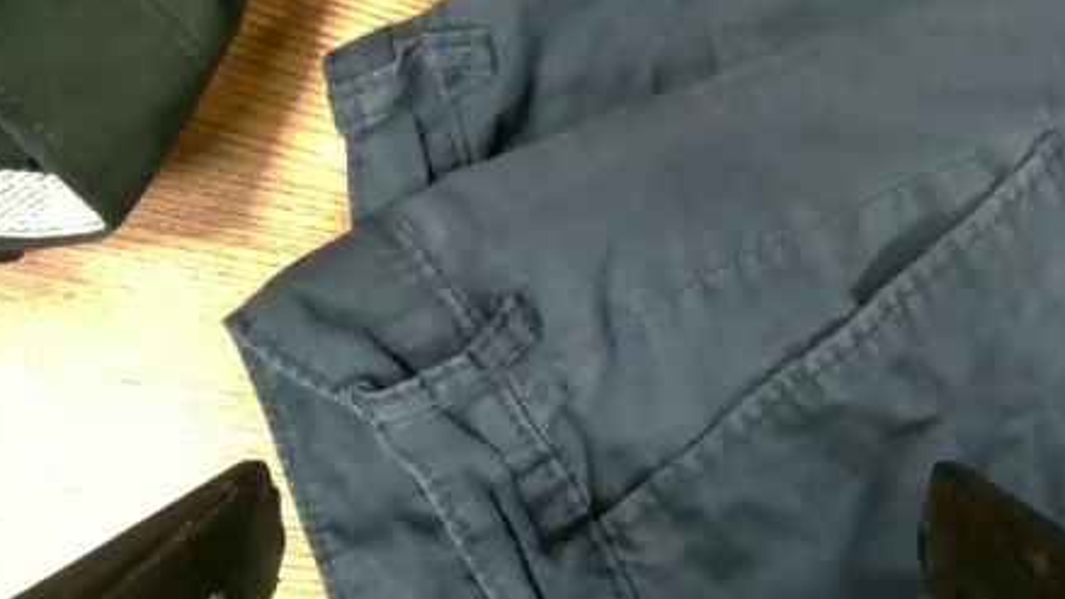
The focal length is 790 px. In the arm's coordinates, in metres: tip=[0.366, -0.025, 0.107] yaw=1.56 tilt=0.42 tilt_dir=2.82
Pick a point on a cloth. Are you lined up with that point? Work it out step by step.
Cloth: pixel (867, 163)
Going straight down, the gripper lands at: (551, 335)
Offset right in the picture ~ 0.085 m
Offset up in the picture ~ 0.044 m
Picture right, in the arm's axes = (cos(yaw), sin(yaw)) = (cos(1.56), sin(1.56)) = (0.011, 1.000)
Picture up, in the arm's axes = (-sin(yaw), cos(yaw)) = (-1.000, 0.011)
Move = offset right * picture right + offset up * picture up = 0.085 * (0.011, 1.000) + 0.044 * (-1.000, 0.011) = (-0.043, 0.085) m
New position = tip + move = (0.366, -0.025) + (-0.043, 0.085) = (0.323, 0.060) m
Length of the move = sqrt((-0.043)**2 + 0.085**2) = 0.095 m
Lined up (within 0.02 m)? 0.095 >= 0.02, so no
